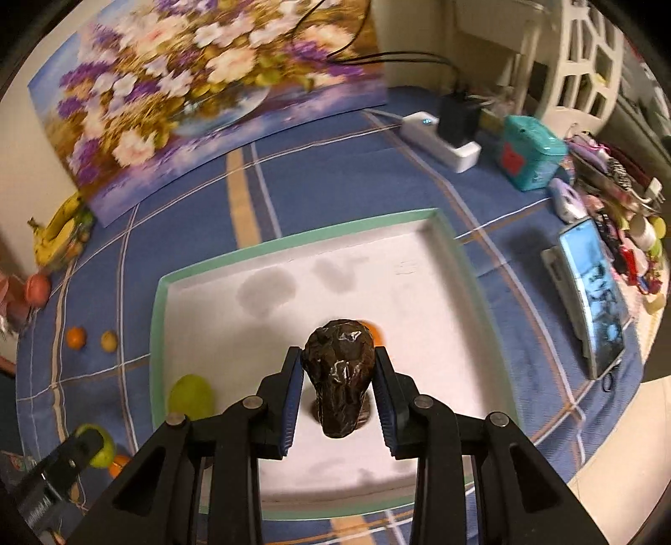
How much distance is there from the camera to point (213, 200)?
299 millimetres

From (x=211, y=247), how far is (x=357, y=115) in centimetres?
31.5

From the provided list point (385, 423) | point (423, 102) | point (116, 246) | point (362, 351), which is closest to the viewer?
point (385, 423)

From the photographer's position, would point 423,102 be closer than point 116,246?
No

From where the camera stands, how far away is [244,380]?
0.656 feet

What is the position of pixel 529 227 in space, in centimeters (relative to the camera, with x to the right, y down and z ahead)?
(23.0, -7.2, 23.3)

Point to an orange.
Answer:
(375, 333)

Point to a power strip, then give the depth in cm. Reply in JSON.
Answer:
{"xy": [440, 141], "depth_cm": 27.2}

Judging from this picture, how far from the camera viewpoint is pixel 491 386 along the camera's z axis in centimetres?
17.1

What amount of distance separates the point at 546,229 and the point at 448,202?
5.43 inches

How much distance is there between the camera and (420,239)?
239mm

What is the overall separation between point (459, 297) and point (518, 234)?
4.79 inches

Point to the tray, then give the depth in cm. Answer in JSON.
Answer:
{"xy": [294, 268], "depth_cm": 24.1}

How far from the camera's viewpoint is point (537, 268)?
21.2 cm

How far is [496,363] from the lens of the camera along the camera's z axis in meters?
0.165

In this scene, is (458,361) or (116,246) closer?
(458,361)

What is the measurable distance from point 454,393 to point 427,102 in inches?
19.20

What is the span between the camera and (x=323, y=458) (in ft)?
0.547

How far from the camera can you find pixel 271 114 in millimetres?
331

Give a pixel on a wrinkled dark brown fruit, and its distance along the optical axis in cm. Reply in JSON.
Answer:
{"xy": [340, 373], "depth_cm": 9.5}

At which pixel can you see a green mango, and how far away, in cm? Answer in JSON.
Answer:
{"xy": [191, 396], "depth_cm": 16.6}

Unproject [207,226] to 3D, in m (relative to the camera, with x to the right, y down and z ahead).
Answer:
(-0.154, -0.075, 0.279)
